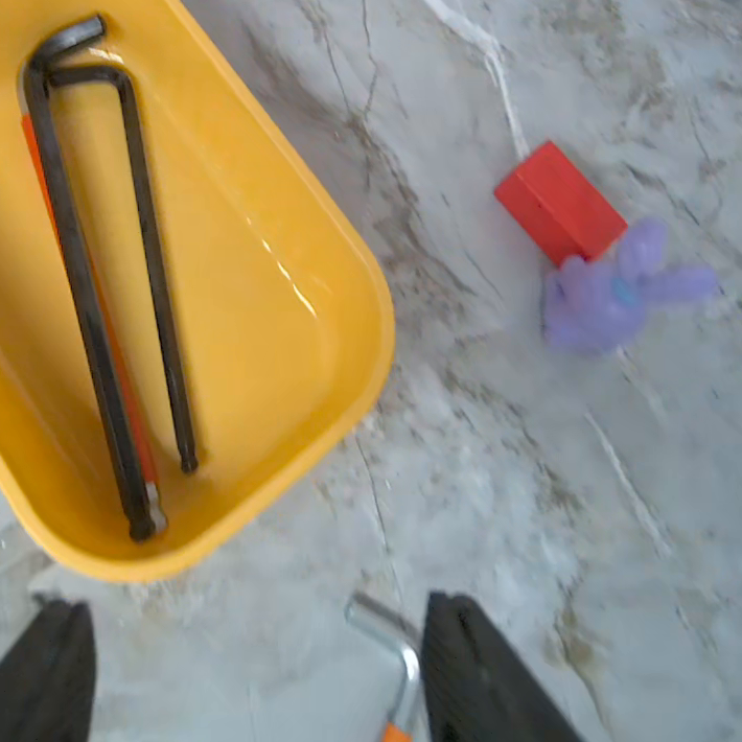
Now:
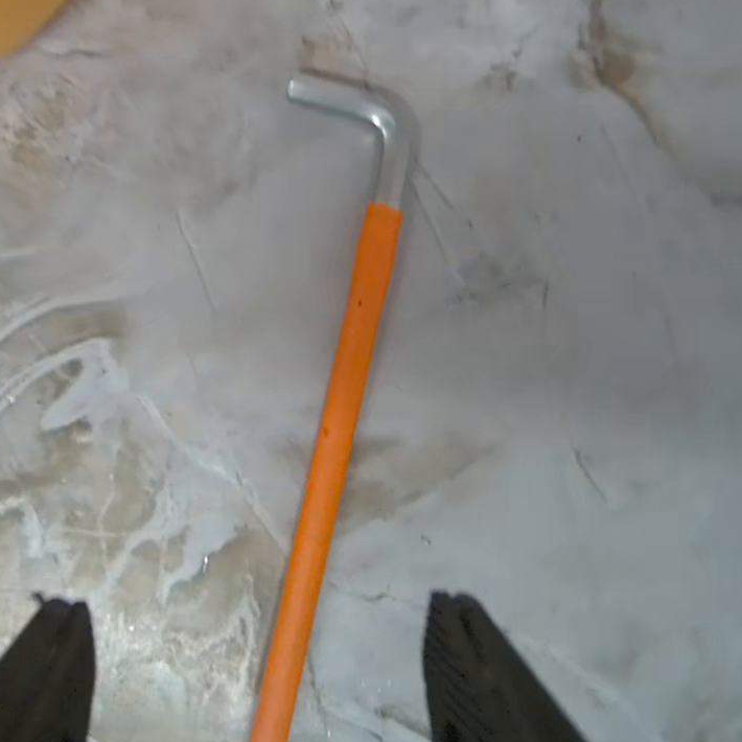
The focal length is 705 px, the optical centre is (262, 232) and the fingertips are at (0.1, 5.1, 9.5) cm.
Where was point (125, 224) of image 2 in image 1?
[209, 685]
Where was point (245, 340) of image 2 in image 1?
out of view
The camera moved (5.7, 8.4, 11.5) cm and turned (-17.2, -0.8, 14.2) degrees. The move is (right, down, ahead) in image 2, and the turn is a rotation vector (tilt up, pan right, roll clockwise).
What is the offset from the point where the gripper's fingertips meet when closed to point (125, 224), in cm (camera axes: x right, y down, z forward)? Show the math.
Same point in image 1: (209, 685)
Lens distortion: small, but non-square pixels can throw off triangulation
Estimated depth ≈ 21.6 cm
Right of the camera = (x − centre x) × depth / focal length = (125 − 262) × 21.6 / 705 = -4.2 cm
Down from the camera = (y − centre y) × depth / focal length = (224 − 232) × 21.6 / 705 = -0.2 cm
Offset = (right, down, depth) − fingertips = (-4.2, -0.2, 21.6) − (0.1, 5.1, 9.5) = (-4.3, -5.3, 12.1) cm
If I closed now, would that point be between the fingertips? no
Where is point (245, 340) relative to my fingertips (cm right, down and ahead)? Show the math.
Same point in image 1: out of view, so can't triangulate
Estimated depth ≈ 21.5 cm
Right of the camera ≈ -0.5 cm
Down from the camera ≈ 3.1 cm
Offset = (right, down, depth) − fingertips = (-0.5, 3.1, 21.5) − (0.1, 5.1, 9.5) = (-0.6, -2.0, 12.0) cm
If I closed now, would that point be between the fingertips? no
